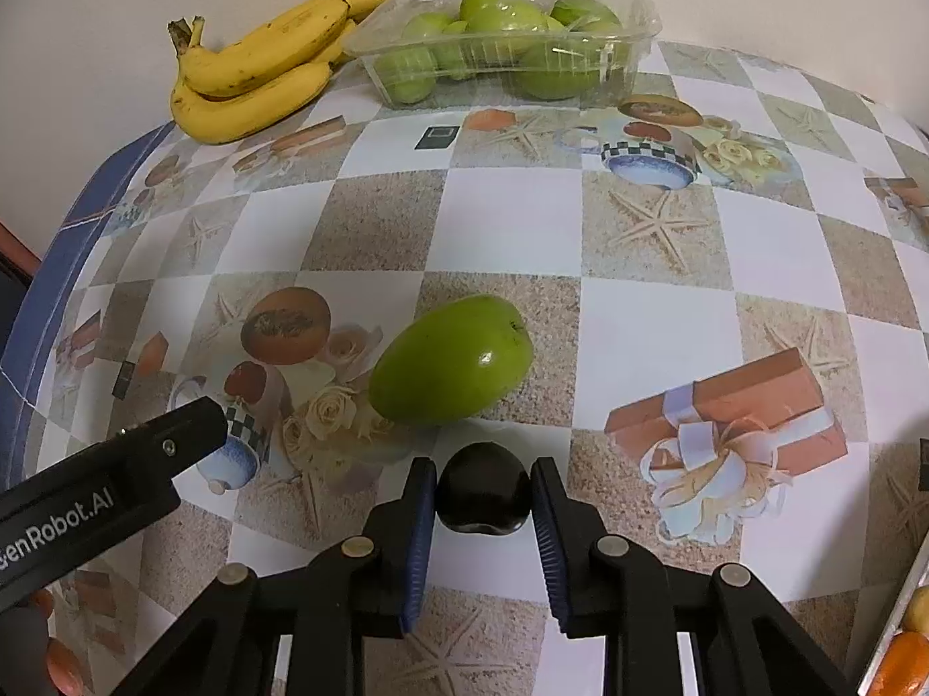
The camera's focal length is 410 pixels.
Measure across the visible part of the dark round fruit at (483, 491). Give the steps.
Real size ≈ 2.8 cm
Edge pixels: (483, 442), (483, 534)
Apparent size = 534 - 442 = 92 px
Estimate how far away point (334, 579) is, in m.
0.066
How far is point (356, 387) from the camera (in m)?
0.158
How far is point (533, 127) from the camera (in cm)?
19.7
